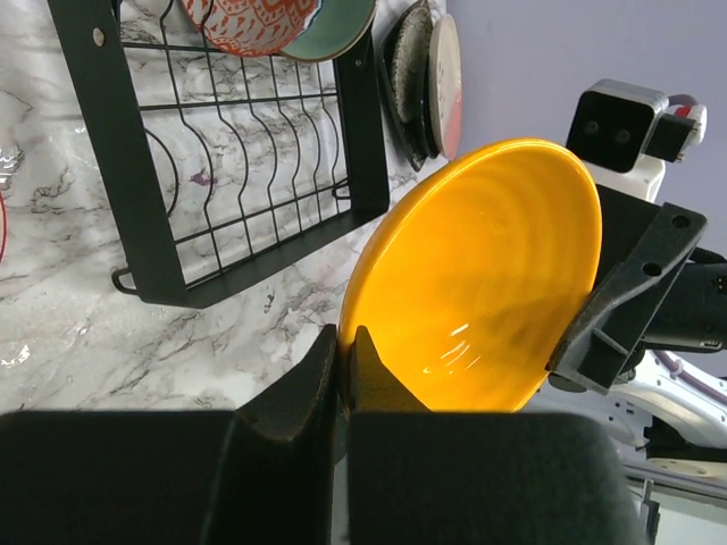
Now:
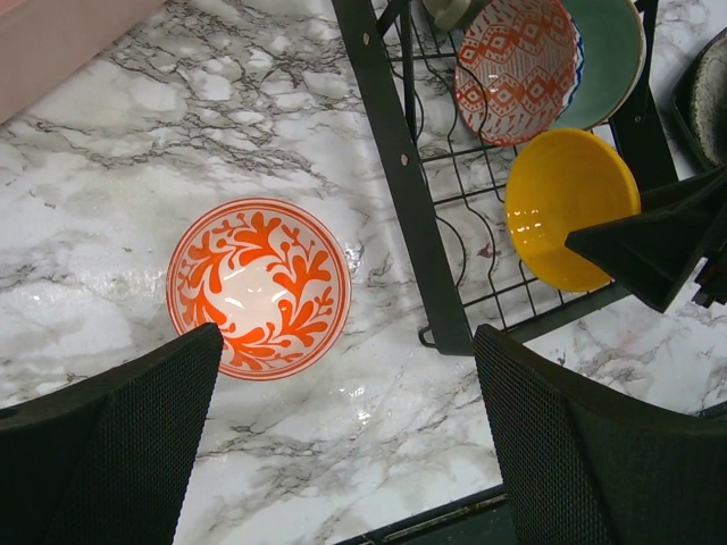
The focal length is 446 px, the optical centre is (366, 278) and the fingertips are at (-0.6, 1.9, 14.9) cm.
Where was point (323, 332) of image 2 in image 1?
out of view
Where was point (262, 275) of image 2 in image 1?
out of view
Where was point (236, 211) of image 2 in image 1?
out of view
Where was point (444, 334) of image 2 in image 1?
[151, 279]
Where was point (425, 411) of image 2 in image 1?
[120, 369]
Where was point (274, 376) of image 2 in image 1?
out of view
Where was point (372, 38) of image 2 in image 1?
out of view
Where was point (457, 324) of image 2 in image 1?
[170, 268]
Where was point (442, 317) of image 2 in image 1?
[149, 259]
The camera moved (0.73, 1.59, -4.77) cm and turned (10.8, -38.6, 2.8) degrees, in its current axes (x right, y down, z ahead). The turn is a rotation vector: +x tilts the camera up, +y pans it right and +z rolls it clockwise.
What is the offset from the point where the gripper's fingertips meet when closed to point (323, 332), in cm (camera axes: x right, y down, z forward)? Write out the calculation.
Same point in image 1: out of view, so can't triangulate
Estimated depth ≈ 29.8 cm
Right of the camera = (x - centre x) * depth / focal length = (323 - 366) * 29.8 / 446 = -2.9 cm
Down from the camera = (y - centre y) * depth / focal length = (332 - 278) * 29.8 / 446 = 3.6 cm
From the fingertips = (right, down, depth) - fingertips = (-2.9, 3.6, 29.8) - (-0.6, 1.9, 14.9) = (-2.3, 1.7, 14.9) cm
Would the fingertips close on that exact spot? no
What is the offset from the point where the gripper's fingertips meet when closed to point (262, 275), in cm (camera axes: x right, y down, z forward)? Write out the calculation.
Same point in image 1: out of view, so can't triangulate
Estimated depth ≈ 32.2 cm
Right of the camera = (x - centre x) * depth / focal length = (262 - 366) * 32.2 / 446 = -7.5 cm
Down from the camera = (y - centre y) * depth / focal length = (275 - 278) * 32.2 / 446 = -0.2 cm
From the fingertips = (right, down, depth) - fingertips = (-7.5, -0.2, 32.2) - (-0.6, 1.9, 14.9) = (-6.9, -2.1, 17.3) cm
Would the fingertips close on that exact spot? no
